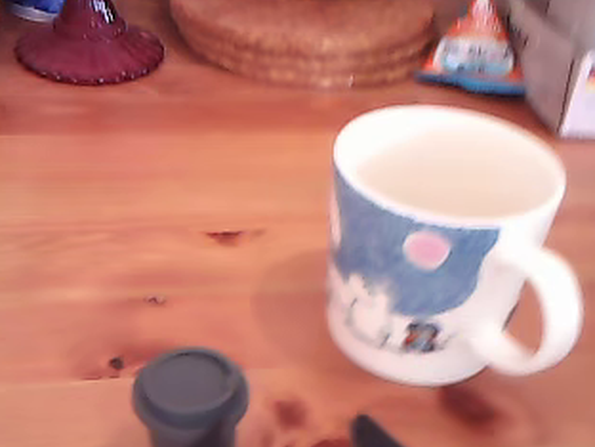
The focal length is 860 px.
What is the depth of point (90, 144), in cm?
46.2
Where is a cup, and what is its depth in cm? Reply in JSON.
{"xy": [441, 249], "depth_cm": 28.9}
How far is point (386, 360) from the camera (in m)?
0.328
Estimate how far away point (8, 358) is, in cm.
32.8
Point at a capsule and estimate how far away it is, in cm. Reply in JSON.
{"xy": [187, 392], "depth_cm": 26.4}
